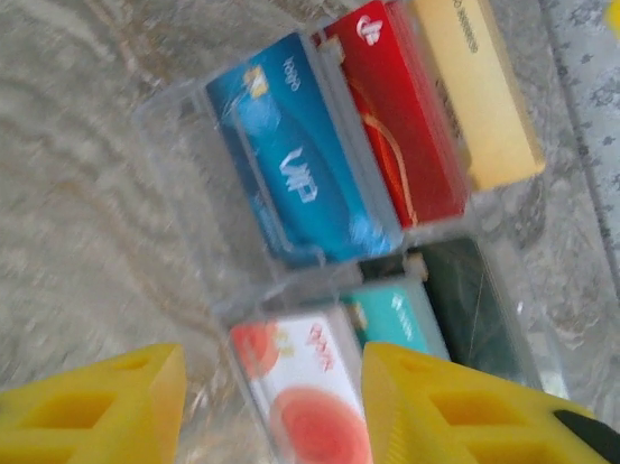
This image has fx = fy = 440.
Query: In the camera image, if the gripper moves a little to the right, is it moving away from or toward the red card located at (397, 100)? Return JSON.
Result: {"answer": "toward"}
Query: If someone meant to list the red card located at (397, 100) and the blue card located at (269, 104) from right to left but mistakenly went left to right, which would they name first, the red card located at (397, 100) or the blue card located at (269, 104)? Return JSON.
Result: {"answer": "the blue card"}
